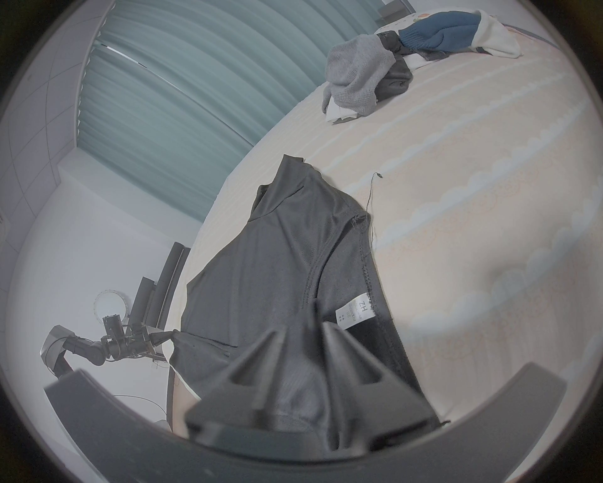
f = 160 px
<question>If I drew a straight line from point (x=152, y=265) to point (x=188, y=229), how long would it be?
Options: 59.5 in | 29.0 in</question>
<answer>29.0 in</answer>
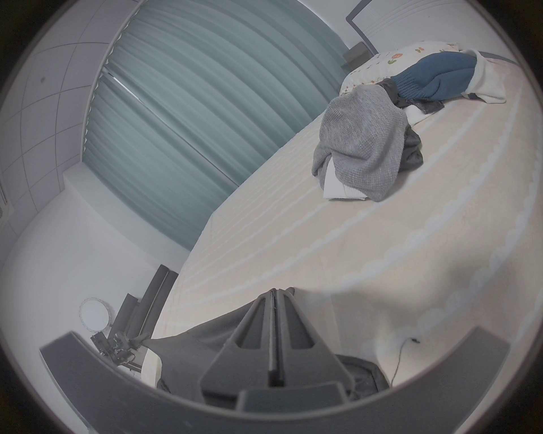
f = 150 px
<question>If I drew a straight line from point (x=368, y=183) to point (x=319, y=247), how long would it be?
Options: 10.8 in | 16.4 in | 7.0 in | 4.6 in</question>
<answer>4.6 in</answer>
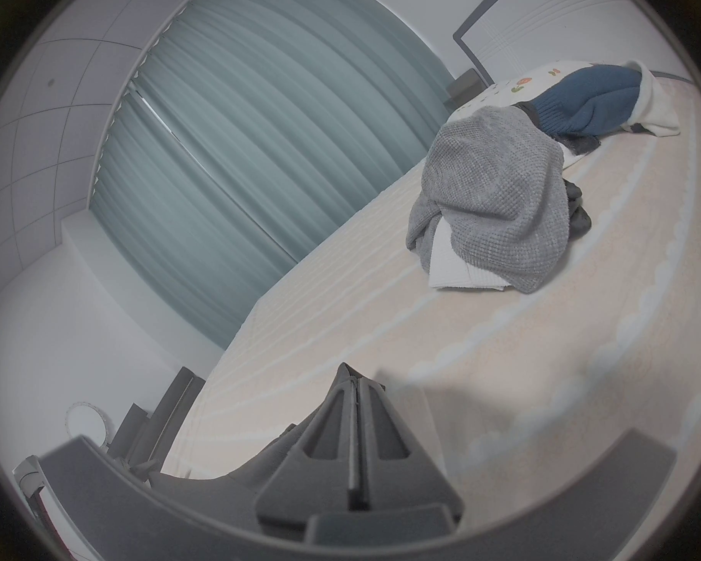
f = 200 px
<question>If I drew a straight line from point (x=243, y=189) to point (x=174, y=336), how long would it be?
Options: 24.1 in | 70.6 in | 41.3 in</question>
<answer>70.6 in</answer>
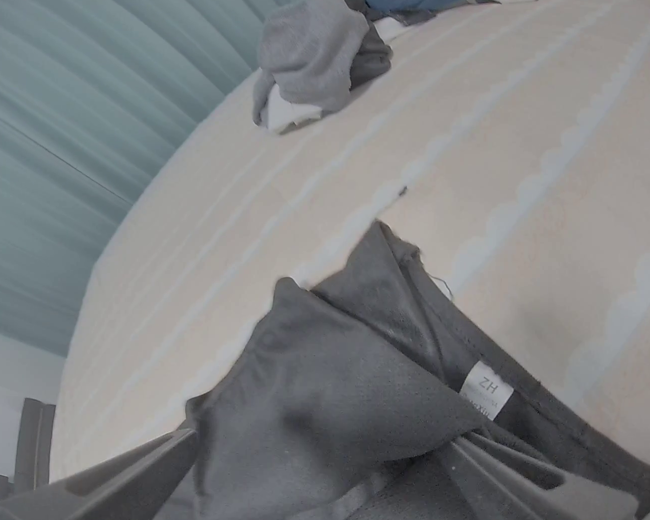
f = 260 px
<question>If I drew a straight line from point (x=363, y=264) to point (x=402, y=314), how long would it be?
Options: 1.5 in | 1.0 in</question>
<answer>1.5 in</answer>
